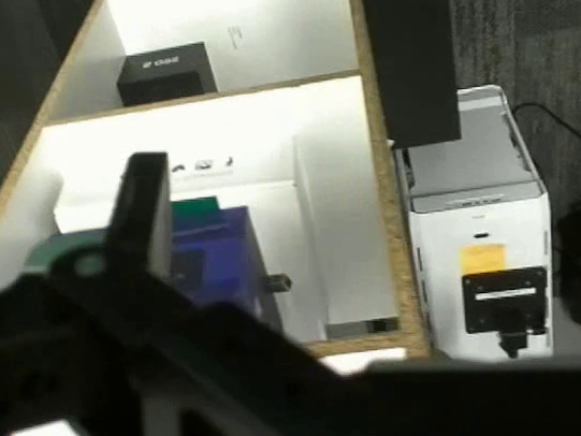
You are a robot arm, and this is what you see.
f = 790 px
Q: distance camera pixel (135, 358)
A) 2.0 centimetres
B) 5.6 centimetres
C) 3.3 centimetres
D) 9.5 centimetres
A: D
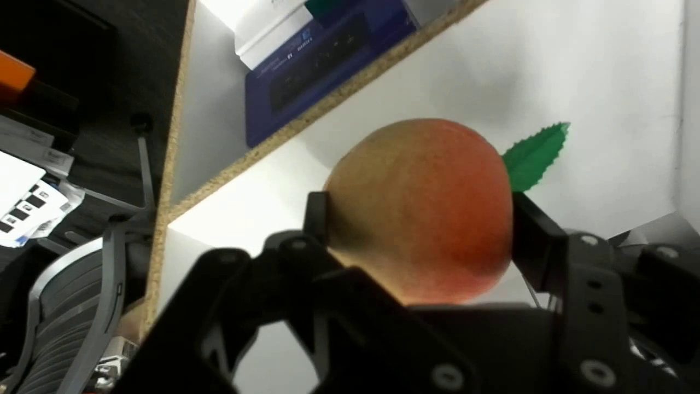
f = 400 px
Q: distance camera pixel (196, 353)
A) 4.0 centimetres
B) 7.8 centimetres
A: B
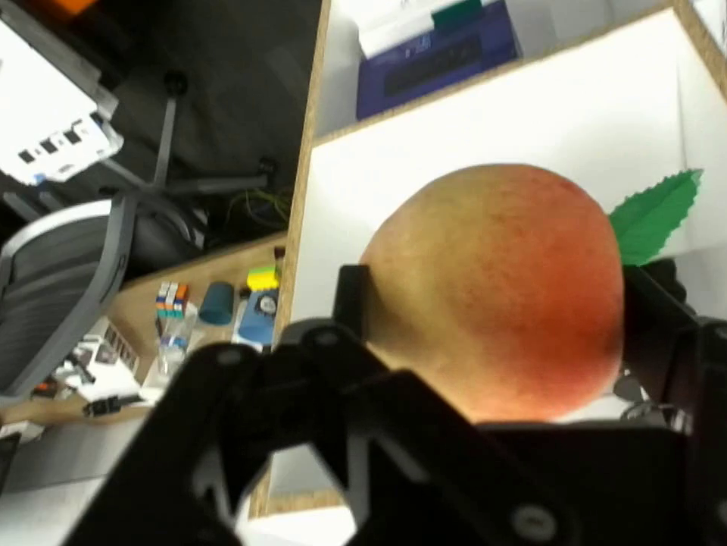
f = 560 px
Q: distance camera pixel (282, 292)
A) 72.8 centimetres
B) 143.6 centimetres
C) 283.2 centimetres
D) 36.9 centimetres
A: D
